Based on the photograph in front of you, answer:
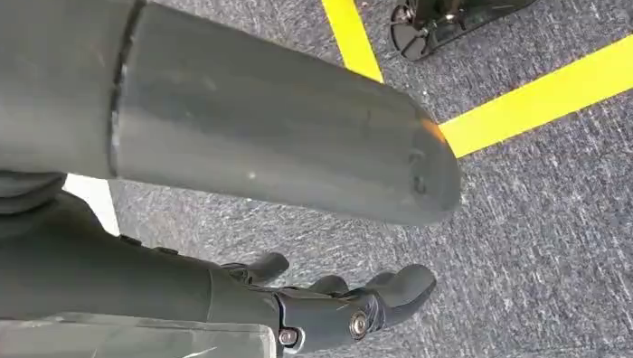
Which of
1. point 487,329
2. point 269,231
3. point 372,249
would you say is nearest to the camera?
point 487,329

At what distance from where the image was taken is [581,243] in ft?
1.677

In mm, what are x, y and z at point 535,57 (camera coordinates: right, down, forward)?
(304, -168, 530)

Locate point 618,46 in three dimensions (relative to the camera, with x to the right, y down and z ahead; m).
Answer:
(0.376, -0.165, 0.473)

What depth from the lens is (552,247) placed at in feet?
1.749

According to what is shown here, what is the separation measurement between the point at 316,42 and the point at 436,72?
0.258 metres

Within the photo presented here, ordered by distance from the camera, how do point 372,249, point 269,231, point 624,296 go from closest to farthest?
1. point 624,296
2. point 372,249
3. point 269,231

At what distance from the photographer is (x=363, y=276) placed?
738mm

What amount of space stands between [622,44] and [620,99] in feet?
0.221

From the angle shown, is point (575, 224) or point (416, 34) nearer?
point (575, 224)

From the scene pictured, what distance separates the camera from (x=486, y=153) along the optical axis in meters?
0.582

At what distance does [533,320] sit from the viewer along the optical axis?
1.818 feet

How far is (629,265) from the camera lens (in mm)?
479

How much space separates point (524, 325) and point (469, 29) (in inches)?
17.54

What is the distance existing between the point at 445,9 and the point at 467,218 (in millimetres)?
310

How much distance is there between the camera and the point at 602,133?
0.488 metres

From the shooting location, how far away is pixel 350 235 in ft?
2.469

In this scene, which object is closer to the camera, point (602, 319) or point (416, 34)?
point (602, 319)

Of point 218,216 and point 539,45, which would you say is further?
point 218,216

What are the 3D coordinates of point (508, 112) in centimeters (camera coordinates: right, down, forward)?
(27.9, -9.7, 55.8)

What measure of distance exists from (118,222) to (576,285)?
4.346 ft

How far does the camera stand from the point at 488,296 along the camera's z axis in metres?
0.593

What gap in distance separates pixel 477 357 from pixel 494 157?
12.59 inches
